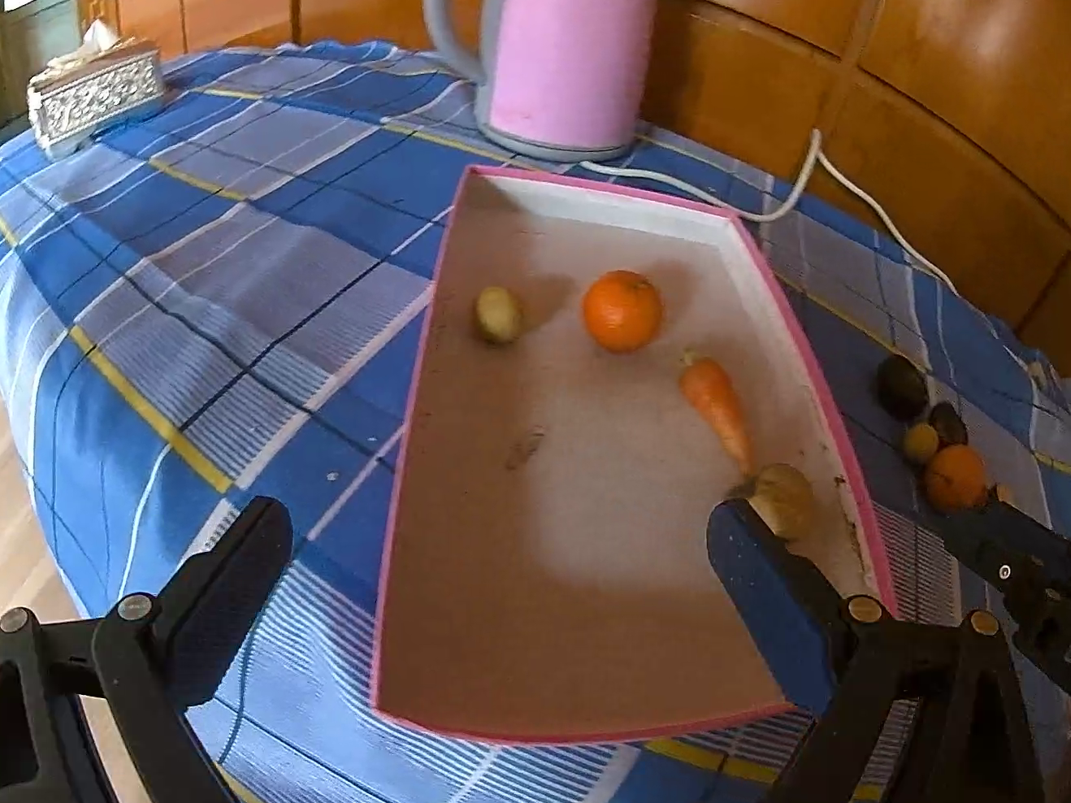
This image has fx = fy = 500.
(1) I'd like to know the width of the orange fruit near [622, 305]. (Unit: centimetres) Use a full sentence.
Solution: Edge to edge, the orange fruit near [622, 305] spans 3.7 centimeters.
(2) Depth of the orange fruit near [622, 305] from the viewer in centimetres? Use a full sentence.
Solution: The orange fruit near [622, 305] appears at a camera distance of 21.9 centimeters.
